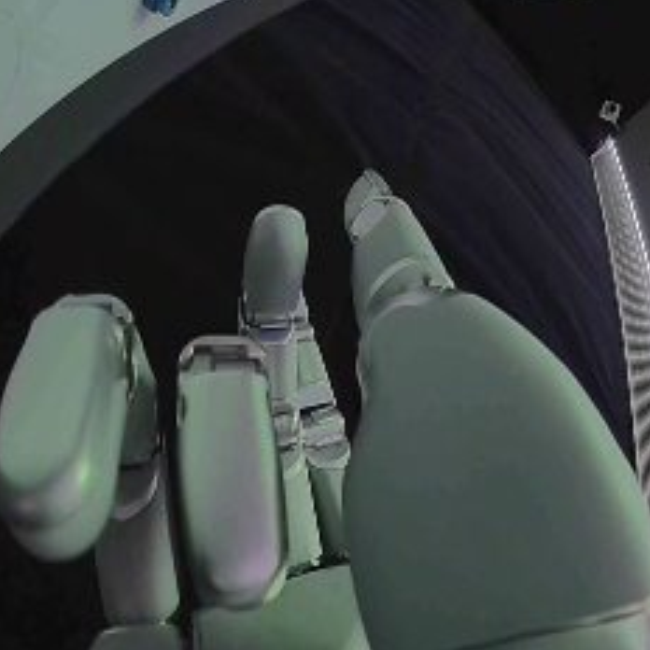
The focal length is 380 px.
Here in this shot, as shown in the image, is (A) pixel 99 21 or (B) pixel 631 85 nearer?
(A) pixel 99 21

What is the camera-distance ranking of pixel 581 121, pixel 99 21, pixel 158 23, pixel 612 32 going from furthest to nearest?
pixel 581 121
pixel 612 32
pixel 158 23
pixel 99 21

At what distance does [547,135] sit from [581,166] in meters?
0.43

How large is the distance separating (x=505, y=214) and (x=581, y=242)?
0.71 meters

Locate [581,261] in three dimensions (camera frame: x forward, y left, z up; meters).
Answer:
(1.551, -1.249, 0.262)

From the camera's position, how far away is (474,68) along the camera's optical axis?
65.64 inches

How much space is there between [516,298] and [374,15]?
108.9cm

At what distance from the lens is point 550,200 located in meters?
1.59

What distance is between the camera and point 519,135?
5.414 feet

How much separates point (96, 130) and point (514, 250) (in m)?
1.32

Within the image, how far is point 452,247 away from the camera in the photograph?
3.540 ft

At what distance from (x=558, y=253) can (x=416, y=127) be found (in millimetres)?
818

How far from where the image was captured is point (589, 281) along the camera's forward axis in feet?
5.04

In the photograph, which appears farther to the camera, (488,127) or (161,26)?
(488,127)

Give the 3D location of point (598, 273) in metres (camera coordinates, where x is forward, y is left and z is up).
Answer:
(1.627, -1.428, 0.235)

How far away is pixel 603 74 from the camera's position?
1930 mm

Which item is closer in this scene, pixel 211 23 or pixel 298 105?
pixel 211 23

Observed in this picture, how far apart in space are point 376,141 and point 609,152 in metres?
2.28

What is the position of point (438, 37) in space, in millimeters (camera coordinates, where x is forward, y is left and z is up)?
(1578, -517, 1136)

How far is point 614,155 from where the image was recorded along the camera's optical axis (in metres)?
2.07

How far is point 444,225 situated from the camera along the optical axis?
1096 mm

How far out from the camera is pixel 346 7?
1279 millimetres

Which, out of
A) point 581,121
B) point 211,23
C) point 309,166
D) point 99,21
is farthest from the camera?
point 581,121
